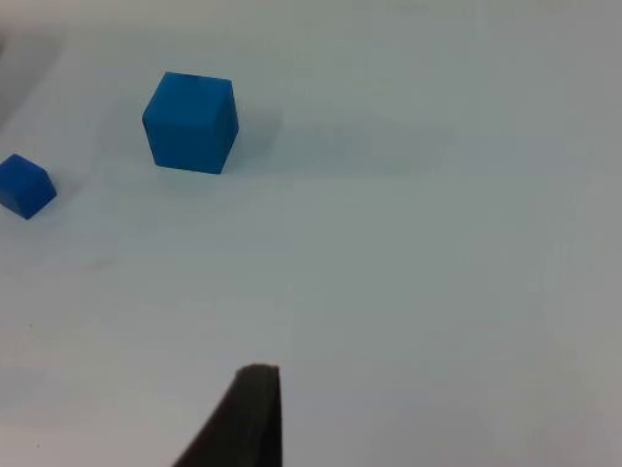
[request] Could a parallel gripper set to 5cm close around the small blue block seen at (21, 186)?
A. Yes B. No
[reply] A.
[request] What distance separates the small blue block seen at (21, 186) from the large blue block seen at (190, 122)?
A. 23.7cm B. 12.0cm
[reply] B.
